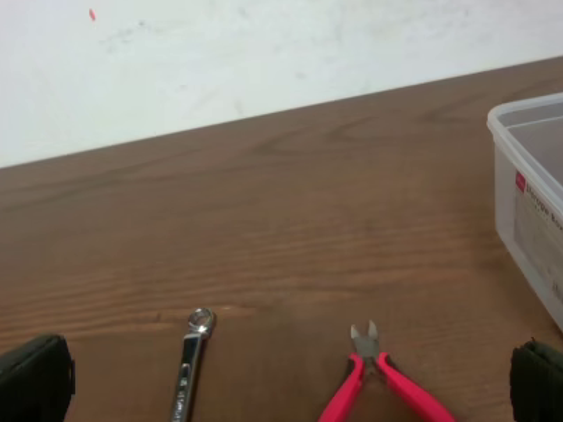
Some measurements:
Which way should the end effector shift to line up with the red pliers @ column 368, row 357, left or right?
The red pliers @ column 368, row 357? right.
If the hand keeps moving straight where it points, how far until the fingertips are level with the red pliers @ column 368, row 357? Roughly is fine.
139 millimeters forward.
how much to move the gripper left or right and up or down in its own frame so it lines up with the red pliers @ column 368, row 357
It's 47 millimeters right and 137 millimeters down.
